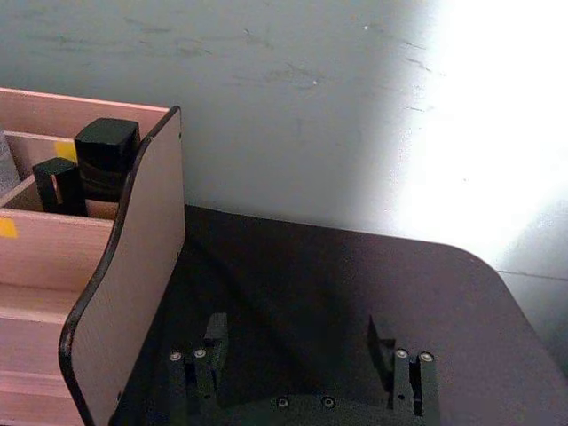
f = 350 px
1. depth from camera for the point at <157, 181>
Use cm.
approx. 24.4 centimeters
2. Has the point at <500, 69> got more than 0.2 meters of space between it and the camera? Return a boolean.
true
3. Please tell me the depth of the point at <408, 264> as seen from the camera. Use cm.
approx. 36.7 centimeters
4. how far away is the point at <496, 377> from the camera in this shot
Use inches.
approx. 10.7 inches
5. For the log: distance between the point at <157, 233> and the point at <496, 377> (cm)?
approx. 28.4 centimeters
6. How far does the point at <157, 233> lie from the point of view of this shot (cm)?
approx. 25.8 centimeters
